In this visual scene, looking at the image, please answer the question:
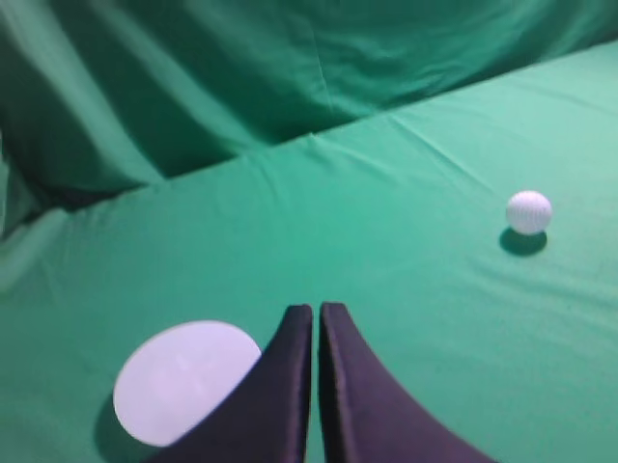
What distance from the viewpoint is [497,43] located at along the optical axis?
0.81 metres

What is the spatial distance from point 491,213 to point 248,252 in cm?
26.6

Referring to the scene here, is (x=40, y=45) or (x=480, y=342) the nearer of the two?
(x=480, y=342)

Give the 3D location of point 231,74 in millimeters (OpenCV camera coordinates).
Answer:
(-117, -210, 712)

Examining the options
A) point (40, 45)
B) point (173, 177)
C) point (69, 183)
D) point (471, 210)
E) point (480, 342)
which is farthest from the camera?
point (173, 177)

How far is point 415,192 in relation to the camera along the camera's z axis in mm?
566

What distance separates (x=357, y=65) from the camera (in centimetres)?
76.7

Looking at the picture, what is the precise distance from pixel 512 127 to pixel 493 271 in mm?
302

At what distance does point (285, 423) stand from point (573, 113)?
2.325 ft

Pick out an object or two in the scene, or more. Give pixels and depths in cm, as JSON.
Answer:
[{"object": "pale round plate", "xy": [184, 381], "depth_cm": 38.6}]

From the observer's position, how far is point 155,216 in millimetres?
641

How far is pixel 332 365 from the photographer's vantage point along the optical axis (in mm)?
88

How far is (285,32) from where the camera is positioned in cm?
70.7

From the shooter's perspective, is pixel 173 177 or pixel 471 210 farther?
pixel 173 177

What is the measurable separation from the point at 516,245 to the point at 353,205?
0.19m

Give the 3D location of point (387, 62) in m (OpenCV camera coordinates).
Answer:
(0.128, -0.251, 0.780)

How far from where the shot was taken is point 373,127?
2.449 ft

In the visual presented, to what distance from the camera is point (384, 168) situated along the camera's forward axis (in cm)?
63.1
